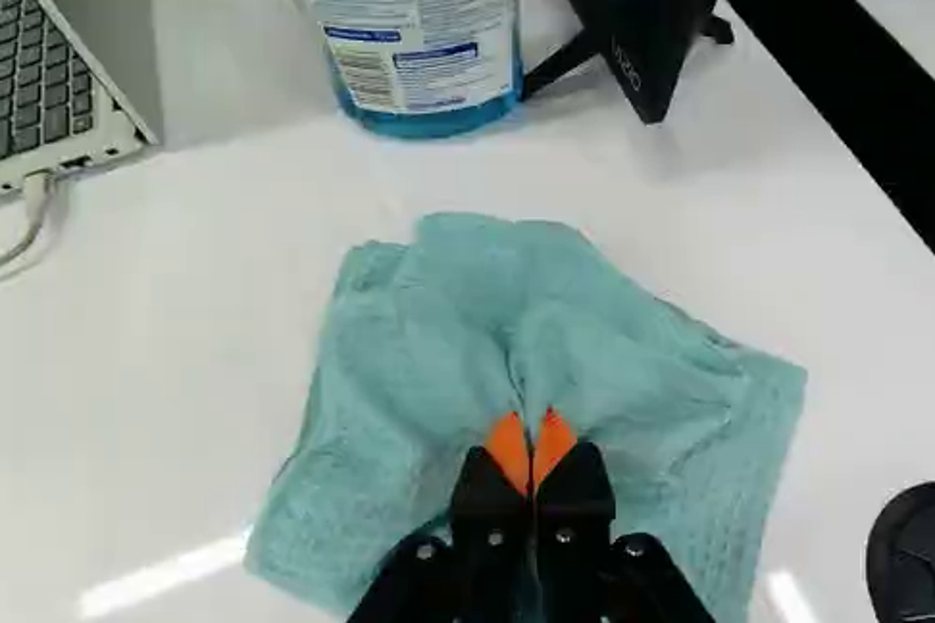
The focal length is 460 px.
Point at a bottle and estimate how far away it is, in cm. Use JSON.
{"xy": [410, 39], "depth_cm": 22.1}
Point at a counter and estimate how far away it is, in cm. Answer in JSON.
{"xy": [112, 393], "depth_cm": 22.5}
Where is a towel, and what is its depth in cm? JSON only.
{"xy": [439, 323], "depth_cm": 21.1}
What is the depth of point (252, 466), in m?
0.214
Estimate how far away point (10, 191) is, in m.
0.262
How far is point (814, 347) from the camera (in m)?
0.236
